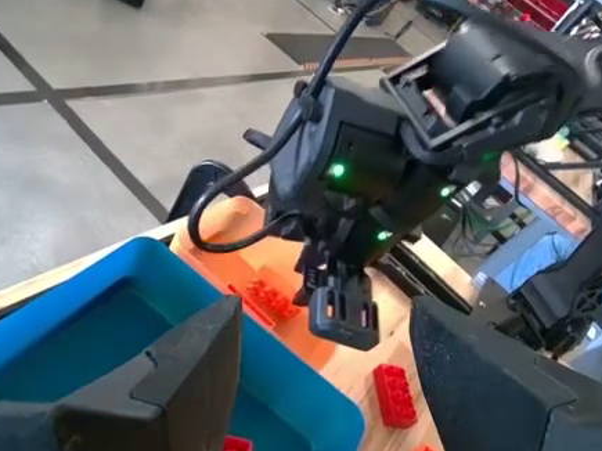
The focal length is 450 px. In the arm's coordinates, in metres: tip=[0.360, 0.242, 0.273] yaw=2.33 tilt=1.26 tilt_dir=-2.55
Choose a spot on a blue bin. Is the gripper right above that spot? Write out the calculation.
Blue bin: at (86, 327)
Where the gripper would land: below the picture
Gap right in the picture ≈ -0.067 m
Gap up in the picture ≈ 0.174 m
Picture right, in the arm's axes = (cos(yaw), sin(yaw)) = (cos(2.33), sin(2.33)) = (-0.688, 0.725)
Picture up, in the arm's axes = (-sin(yaw), cos(yaw)) = (-0.725, -0.688)
Move = gap right · picture right + gap up · picture up = -0.067 · (-0.688, 0.725) + 0.174 · (-0.725, -0.688) = (-0.080, -0.168) m
New position = tip + move = (0.360, 0.242) + (-0.080, -0.168) = (0.280, 0.074) m
Distance to move = √((-0.080)² + (-0.168)²) = 0.186 m
Lined up (within 0.02 m)? 0.186 ≥ 0.02, so no
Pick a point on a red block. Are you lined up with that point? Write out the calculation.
Red block: at (390, 376)
Where the gripper would land: below the picture
Gap right in the picture ≈ 0.250 m
Gap up in the picture ≈ 0.213 m
Picture right, in the arm's axes = (cos(yaw), sin(yaw)) = (cos(2.33), sin(2.33)) = (-0.688, 0.725)
Picture up, in the arm's axes = (-sin(yaw), cos(yaw)) = (-0.725, -0.688)
Move = gap right · picture right + gap up · picture up = 0.250 · (-0.688, 0.725) + 0.213 · (-0.725, -0.688) = (-0.326, 0.035) m
New position = tip + move = (0.360, 0.242) + (-0.326, 0.035) = (0.034, 0.277) m
Distance to move = √((-0.326)² + 0.035²) = 0.328 m
Lined up (within 0.02 m)? 0.328 ≥ 0.02, so no
